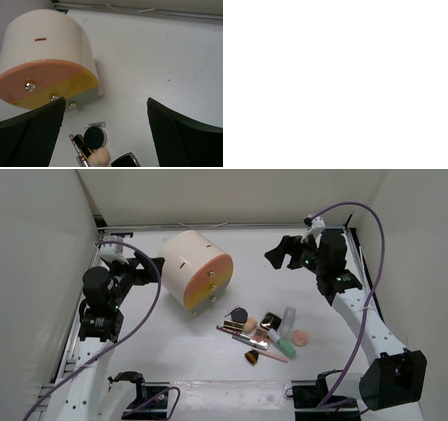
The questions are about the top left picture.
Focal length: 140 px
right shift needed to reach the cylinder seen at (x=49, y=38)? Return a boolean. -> False
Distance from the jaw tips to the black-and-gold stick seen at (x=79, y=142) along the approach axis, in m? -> 0.039 meters
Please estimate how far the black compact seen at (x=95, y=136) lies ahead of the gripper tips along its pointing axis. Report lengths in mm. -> 48 millimeters
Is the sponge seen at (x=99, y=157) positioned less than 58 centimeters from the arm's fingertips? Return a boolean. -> True
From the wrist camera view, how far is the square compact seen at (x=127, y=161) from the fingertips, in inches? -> 10.3 inches
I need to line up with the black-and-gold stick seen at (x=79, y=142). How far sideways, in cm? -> Left 8.8 centimeters
